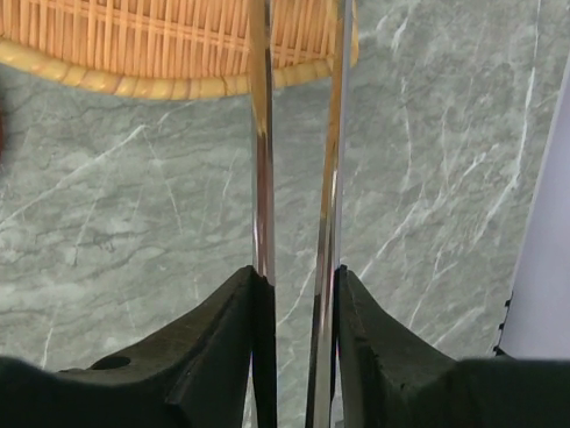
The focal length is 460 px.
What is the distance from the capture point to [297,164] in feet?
0.987

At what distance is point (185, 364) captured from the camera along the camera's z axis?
7.5 centimetres

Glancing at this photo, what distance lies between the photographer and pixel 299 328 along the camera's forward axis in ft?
1.146

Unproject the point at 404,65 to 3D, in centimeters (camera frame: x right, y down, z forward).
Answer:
(8.1, -10.1, 30.9)

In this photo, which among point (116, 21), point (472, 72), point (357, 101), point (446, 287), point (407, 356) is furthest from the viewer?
point (446, 287)

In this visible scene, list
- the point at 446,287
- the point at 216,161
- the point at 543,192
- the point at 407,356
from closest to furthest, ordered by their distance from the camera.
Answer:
the point at 407,356
the point at 216,161
the point at 446,287
the point at 543,192

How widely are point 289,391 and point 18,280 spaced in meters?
0.215

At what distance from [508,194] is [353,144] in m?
0.179

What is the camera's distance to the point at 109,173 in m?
0.256

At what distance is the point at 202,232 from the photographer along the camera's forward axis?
0.290 meters

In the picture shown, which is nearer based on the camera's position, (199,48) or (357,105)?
(199,48)

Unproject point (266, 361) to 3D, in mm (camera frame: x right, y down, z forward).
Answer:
(-5, 39, 120)

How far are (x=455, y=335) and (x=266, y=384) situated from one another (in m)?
0.370

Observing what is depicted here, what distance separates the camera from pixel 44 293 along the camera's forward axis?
26.3cm

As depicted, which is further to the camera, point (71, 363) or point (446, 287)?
point (446, 287)

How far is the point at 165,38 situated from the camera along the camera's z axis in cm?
23.1

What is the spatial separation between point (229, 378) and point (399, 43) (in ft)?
0.886

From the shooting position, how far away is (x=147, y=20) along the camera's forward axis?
227 mm

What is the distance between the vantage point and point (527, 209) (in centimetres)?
41.6

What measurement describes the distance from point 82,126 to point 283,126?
4.48 inches

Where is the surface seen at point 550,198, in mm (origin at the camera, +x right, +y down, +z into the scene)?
(262, -16, 435)

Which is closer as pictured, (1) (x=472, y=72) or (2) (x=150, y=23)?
(2) (x=150, y=23)

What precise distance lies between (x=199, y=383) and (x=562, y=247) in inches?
18.04
